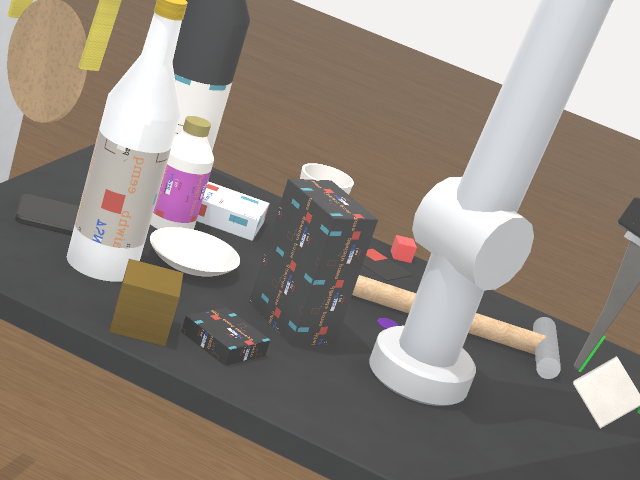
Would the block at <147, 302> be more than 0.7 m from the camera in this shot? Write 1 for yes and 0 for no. 1
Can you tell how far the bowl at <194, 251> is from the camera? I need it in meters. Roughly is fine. 1.6 m
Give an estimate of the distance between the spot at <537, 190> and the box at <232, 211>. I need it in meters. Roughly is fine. 3.3 m
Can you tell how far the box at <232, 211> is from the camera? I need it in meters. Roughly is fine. 1.7 m
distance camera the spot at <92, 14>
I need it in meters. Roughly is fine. 5.2 m
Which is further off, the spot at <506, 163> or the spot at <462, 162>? the spot at <462, 162>
